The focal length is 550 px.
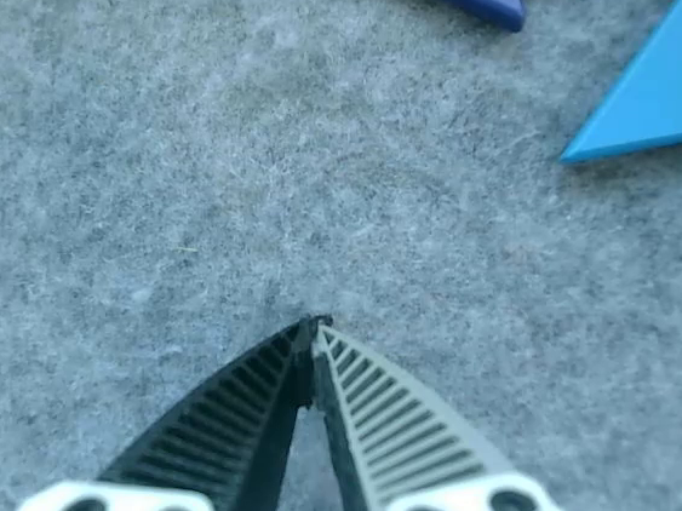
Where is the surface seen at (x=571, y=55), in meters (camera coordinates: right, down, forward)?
(0.054, -0.047, 0.129)

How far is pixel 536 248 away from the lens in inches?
5.03

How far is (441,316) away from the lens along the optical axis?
13.1 centimetres

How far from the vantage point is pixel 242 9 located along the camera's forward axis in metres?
0.148

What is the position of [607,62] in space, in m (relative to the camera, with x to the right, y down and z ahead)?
(0.061, -0.044, 0.128)

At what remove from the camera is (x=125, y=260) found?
0.493 ft

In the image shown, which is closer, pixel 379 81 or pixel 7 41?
pixel 379 81

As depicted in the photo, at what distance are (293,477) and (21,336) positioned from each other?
0.290 feet

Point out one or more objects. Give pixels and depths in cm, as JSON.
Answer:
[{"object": "blue triangle", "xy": [657, 79], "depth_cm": 11.7}]

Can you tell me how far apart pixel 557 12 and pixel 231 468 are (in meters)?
0.122

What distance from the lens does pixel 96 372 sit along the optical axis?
15.0cm

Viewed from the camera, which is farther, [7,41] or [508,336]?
[7,41]

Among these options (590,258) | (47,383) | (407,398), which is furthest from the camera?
(47,383)

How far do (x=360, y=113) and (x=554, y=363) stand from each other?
2.98 inches

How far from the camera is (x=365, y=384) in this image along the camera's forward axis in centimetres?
10.2

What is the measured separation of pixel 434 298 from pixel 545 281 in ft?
0.083

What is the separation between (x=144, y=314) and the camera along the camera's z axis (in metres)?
0.148

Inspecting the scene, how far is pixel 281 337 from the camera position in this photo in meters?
0.122
